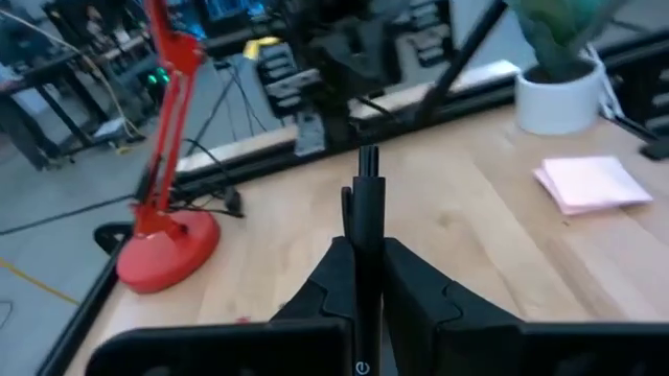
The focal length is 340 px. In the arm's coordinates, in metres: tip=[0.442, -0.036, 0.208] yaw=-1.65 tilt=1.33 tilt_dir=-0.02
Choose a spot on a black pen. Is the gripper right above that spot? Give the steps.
Black pen: at (365, 224)
Going straight down, the gripper lands at: (368, 251)
Offset right in the image ≈ 0.002 m
Offset up in the image ≈ -0.003 m
Image right, in the arm's axes = (cos(yaw), sin(yaw)) = (cos(-1.65), sin(-1.65)) = (-0.079, -0.997)
Image up, in the arm's axes = (-sin(yaw), cos(yaw)) = (0.997, -0.079)
Move = offset right × image right + offset up × image up = 0.002 × (-0.079, -0.997) + (-0.003) × (0.997, -0.079) = (-0.003, -0.002) m
New position = tip + move = (0.442, -0.036) + (-0.003, -0.002) = (0.439, -0.038) m
Distance to move = √((-0.003)² + (-0.002)²) = 0.004 m
Lined up (within 0.02 m)? 0.004 < 0.02, so yes
